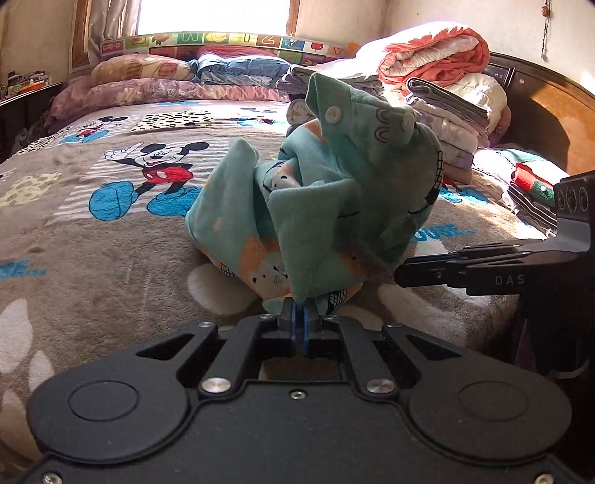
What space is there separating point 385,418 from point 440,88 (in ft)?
2.54

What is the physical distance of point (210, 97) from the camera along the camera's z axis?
3.859 ft

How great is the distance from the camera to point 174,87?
43.96 inches

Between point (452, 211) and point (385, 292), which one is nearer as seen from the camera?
point (385, 292)

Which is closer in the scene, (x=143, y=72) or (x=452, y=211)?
(x=452, y=211)

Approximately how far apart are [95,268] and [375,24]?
237.1 cm

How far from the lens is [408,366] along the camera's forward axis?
68 millimetres

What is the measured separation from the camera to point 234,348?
0.08 metres

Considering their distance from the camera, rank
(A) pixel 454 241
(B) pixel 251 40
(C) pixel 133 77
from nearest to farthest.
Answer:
(A) pixel 454 241
(C) pixel 133 77
(B) pixel 251 40

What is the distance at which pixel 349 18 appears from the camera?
5.116 ft

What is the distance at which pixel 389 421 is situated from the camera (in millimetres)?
47

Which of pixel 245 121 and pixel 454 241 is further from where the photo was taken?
pixel 245 121

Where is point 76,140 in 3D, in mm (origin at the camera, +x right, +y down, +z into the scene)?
(-679, -302, 598)

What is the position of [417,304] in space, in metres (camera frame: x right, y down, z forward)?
(0.123, 0.067, 0.264)

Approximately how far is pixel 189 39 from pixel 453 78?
152.4cm

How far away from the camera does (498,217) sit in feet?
1.55

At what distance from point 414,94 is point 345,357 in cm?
73.7

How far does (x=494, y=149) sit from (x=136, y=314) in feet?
3.60

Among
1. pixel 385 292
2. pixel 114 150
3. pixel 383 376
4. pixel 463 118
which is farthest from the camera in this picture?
pixel 463 118

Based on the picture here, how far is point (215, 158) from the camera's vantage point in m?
0.50

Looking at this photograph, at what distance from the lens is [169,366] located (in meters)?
0.06

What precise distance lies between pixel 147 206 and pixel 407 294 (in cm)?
33.8

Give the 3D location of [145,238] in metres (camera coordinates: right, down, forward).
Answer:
(-0.172, -0.002, 0.279)
